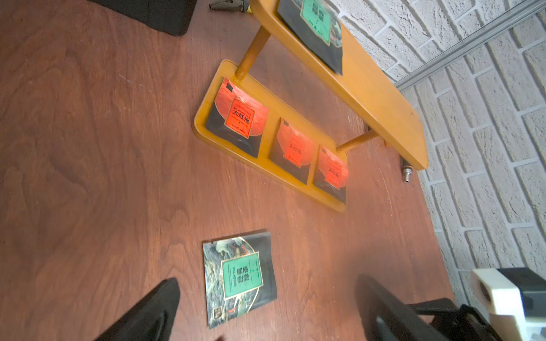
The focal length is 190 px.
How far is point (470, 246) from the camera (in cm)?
57.6
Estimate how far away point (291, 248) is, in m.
0.283
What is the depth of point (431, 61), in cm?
64.9
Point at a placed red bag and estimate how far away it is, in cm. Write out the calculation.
Position in the image: (237, 116)
Edges: (214, 102), (263, 130)
Size in pixels = √((263 − 214)² + (130 − 102)²) = 56 px
Physical size ≈ 7.9 cm
Depth = focal length × physical size ÷ size in pixels = 190 × 7.9 ÷ 56 = 26.8 cm
